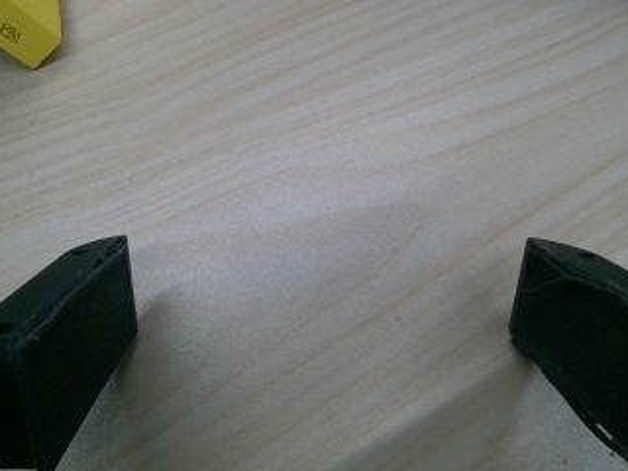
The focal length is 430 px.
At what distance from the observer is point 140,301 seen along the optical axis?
0.099 metres

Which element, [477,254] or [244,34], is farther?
[244,34]

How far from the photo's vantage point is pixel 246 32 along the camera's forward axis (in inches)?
5.67

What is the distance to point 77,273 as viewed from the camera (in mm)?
67

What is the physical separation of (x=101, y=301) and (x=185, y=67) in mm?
91

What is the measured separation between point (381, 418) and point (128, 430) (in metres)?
0.053

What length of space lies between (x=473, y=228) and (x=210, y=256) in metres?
0.068

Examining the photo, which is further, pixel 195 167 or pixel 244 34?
pixel 244 34

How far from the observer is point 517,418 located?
93 mm

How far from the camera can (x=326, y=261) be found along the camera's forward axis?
0.107m

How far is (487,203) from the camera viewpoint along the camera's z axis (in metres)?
0.117

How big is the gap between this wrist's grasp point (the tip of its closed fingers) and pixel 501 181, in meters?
0.055

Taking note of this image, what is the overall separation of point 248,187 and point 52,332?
0.218ft

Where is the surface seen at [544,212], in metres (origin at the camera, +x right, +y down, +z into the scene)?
(0.061, -0.006, 0.117)

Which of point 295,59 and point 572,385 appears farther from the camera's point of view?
point 295,59

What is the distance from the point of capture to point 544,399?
9.5cm

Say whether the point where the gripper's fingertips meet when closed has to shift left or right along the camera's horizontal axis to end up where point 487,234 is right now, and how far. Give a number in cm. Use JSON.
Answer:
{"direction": "right", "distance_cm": 4.3}

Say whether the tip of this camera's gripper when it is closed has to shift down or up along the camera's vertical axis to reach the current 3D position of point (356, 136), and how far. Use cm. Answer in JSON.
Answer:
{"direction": "up", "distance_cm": 3.6}

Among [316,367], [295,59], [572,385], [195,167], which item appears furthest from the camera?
[295,59]

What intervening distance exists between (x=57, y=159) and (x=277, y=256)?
7.0 centimetres

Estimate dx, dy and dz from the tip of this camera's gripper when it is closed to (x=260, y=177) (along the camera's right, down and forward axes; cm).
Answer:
(-1.6, -2.3, 0.3)

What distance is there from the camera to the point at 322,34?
5.72 inches

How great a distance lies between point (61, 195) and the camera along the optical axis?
0.111 metres

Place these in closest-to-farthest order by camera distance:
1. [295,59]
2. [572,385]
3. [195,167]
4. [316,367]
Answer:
[572,385] → [316,367] → [195,167] → [295,59]

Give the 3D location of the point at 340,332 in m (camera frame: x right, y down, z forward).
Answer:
(0.006, 0.022, 0.099)

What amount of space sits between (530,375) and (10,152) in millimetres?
148

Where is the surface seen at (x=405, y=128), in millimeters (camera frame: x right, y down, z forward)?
(27, -31, 128)
